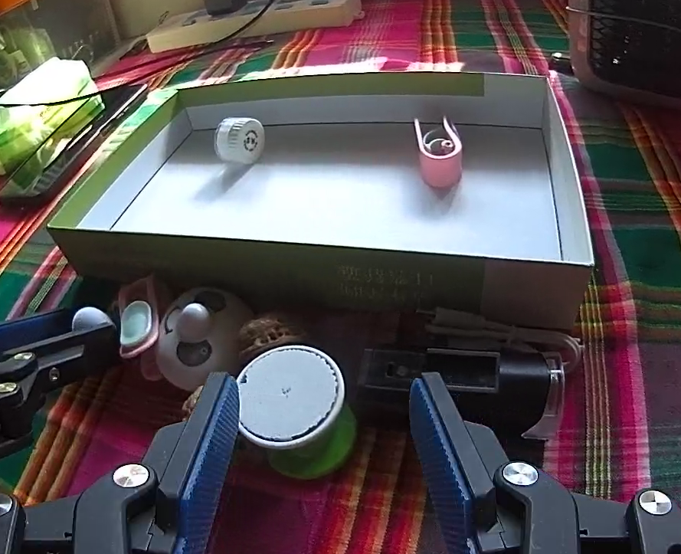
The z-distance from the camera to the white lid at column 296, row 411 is thirteen centimetres.
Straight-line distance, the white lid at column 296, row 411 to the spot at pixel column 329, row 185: fourteen centimetres.
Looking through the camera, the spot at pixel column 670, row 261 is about eighteen centimetres away.
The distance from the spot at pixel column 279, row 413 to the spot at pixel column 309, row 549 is five centimetres.
